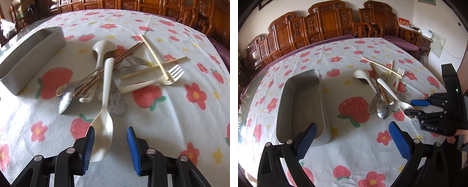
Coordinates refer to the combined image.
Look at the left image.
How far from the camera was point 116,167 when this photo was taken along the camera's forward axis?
105 millimetres

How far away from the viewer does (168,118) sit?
0.455 feet

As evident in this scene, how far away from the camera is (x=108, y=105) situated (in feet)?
0.48

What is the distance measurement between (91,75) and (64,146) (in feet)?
0.39

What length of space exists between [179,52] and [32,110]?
34.6cm

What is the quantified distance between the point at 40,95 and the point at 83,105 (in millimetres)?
89

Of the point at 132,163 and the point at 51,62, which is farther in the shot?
the point at 51,62

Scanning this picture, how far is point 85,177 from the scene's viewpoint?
0.316 feet

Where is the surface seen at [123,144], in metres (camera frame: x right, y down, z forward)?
(0.011, 0.060, 0.121)

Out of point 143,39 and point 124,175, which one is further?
point 143,39

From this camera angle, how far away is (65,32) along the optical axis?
331 millimetres

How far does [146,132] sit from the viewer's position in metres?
0.13

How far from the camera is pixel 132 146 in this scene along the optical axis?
0.302ft

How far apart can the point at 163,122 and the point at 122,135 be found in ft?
0.20

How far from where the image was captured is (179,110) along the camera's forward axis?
14.6cm

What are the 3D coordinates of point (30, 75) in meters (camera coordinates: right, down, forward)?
(-0.181, -0.044, 0.187)

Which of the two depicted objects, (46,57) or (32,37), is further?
(32,37)

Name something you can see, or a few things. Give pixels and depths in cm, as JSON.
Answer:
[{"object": "white plastic spoon", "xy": [107, 89], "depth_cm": 14.7}]
